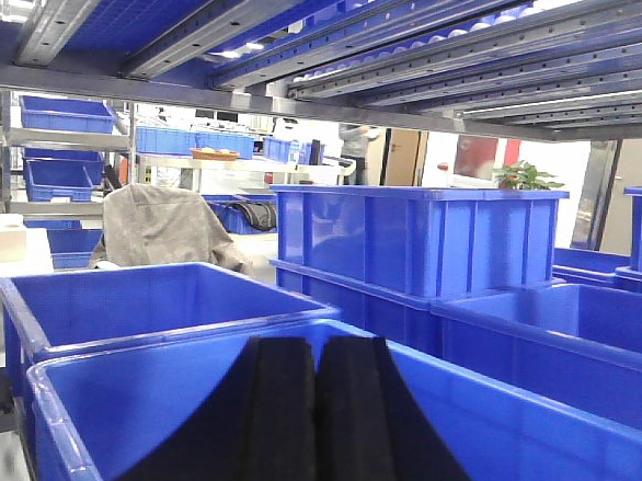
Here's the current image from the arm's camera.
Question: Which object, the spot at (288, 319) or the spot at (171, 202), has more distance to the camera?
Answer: spot at (171, 202)

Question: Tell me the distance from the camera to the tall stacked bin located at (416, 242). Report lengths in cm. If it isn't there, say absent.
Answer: 77.7

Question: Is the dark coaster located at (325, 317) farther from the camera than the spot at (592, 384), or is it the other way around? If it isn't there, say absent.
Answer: absent

